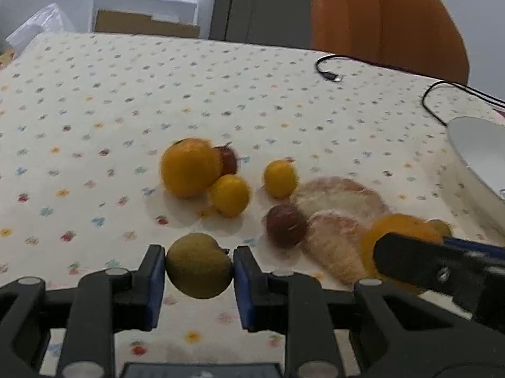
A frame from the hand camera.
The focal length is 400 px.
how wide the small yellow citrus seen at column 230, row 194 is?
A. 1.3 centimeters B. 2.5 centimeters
B.
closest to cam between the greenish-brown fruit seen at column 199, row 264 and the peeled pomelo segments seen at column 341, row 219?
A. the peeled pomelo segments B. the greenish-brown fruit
B.
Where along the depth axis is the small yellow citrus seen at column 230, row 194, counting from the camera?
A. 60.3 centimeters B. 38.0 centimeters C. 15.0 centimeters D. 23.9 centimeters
D.
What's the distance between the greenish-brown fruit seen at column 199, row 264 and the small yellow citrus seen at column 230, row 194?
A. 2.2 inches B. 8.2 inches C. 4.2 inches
C.
